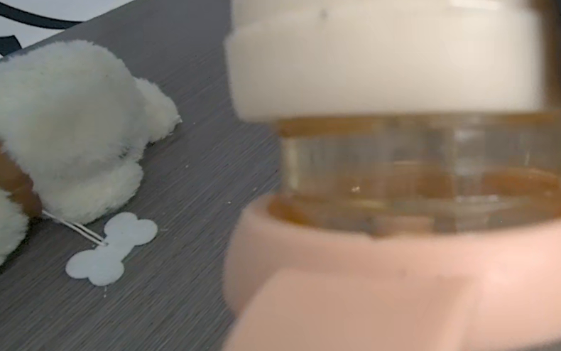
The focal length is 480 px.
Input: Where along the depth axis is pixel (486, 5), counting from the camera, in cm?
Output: approximately 4.9 cm
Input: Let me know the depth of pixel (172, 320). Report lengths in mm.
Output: approximately 330 mm
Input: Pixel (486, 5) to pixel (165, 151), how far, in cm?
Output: approximately 42.1 cm
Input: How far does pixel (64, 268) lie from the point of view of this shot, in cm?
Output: approximately 37.5 cm
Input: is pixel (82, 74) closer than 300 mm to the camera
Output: no
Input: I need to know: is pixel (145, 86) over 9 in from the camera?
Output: yes
